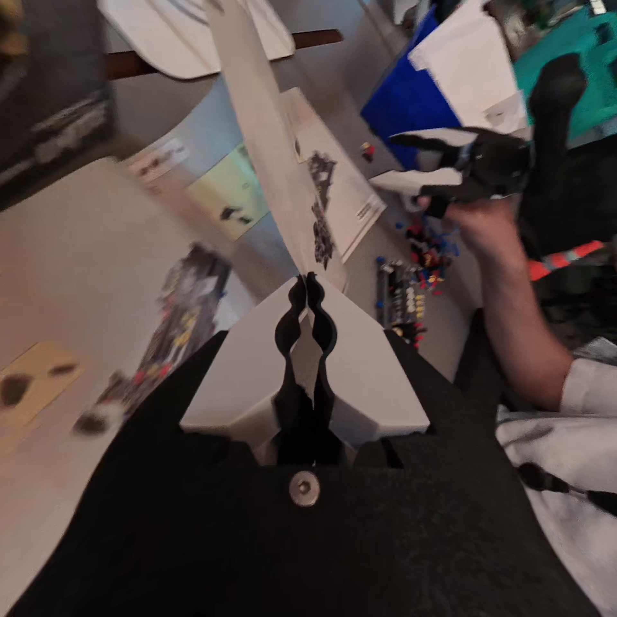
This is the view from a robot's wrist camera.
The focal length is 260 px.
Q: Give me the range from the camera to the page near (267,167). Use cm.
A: 13.0 cm
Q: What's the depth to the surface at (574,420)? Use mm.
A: 369 mm
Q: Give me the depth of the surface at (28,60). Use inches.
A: 4.7 in
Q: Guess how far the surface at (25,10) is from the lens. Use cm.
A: 10.6 cm
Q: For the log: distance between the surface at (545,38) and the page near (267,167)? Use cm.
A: 156.2 cm
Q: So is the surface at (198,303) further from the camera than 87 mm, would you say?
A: yes
